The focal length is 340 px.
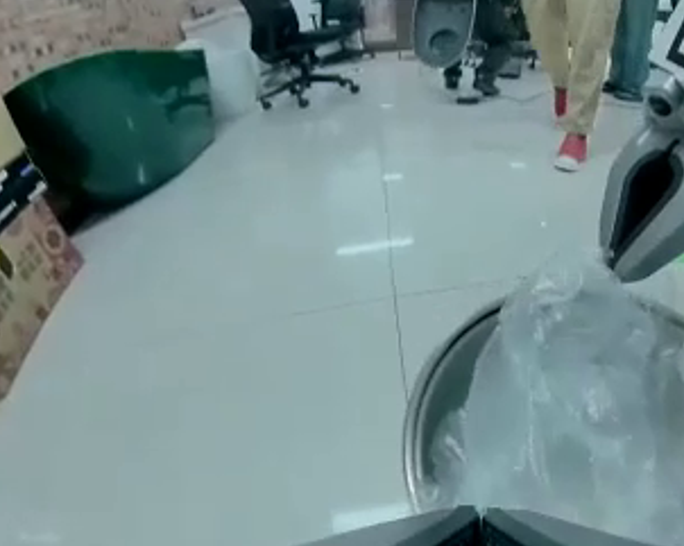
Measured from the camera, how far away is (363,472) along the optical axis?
0.444 metres

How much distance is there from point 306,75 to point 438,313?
7.893ft

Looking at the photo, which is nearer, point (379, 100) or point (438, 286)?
point (438, 286)

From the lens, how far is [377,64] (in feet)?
11.584

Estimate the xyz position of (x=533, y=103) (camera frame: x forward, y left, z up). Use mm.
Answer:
(1741, -1018, 1052)

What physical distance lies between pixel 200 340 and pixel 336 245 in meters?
0.388

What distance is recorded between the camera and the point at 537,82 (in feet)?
7.237

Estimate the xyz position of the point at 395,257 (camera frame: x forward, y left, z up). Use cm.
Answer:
(81.3, -12.2, 3.9)

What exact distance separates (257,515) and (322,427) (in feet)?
0.544

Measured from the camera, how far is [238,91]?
99.21 inches

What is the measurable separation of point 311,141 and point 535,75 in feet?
6.832

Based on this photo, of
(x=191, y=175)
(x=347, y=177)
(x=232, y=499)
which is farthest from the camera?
(x=191, y=175)

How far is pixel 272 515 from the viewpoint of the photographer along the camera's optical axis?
43.5cm

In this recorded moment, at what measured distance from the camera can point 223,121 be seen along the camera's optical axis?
2.483m

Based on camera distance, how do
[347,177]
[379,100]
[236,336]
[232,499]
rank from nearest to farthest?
[232,499] → [236,336] → [347,177] → [379,100]

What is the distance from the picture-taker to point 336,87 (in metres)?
2.759

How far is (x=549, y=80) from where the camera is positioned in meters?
2.265

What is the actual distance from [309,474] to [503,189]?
36.47 inches

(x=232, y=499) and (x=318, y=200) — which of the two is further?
(x=318, y=200)

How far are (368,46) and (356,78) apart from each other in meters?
1.731

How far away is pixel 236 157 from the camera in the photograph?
1744 mm

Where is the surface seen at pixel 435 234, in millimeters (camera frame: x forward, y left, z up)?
(848, -228, 102)
